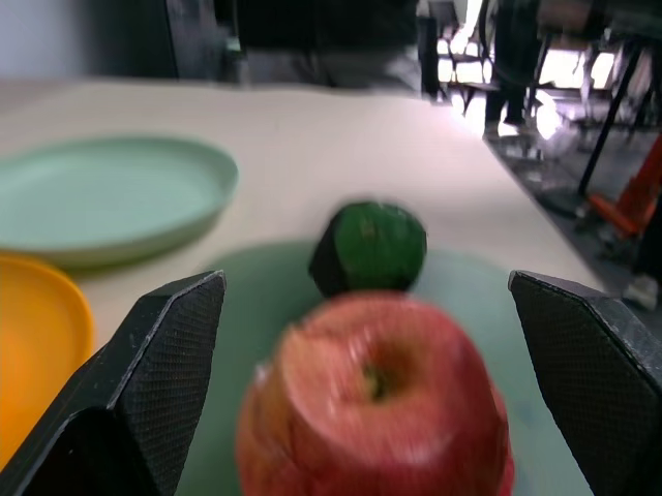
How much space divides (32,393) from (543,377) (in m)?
0.19

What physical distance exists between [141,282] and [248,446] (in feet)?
0.53

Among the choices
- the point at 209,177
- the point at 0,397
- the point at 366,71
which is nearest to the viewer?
the point at 0,397

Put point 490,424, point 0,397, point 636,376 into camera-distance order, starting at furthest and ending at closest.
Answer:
1. point 0,397
2. point 490,424
3. point 636,376

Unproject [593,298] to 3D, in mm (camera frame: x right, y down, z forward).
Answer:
(47, 9, 73)

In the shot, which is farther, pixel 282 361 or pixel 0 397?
pixel 0 397

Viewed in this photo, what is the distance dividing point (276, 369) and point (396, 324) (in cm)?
3.5

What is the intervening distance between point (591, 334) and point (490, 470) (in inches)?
1.57

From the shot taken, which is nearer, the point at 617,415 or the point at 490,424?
the point at 617,415

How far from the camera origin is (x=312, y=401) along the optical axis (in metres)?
0.09

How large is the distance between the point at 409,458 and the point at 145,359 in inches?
2.19

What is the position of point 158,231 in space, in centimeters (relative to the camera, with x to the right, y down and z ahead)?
(-10.4, -1.1, 24.4)

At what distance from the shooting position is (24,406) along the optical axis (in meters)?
0.16

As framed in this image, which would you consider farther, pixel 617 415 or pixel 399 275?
pixel 399 275

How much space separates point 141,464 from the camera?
0.195 ft

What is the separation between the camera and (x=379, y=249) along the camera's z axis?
7.14 inches

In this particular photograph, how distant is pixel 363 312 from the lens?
0.392ft

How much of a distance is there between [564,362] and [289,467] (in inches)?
2.45

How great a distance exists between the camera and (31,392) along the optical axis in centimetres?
16.4

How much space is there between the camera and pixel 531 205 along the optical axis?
0.35 m

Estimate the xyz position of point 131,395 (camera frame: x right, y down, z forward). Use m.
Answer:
(-0.029, 0.021, 0.058)

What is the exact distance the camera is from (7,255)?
0.22 meters

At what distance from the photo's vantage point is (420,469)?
0.270 feet
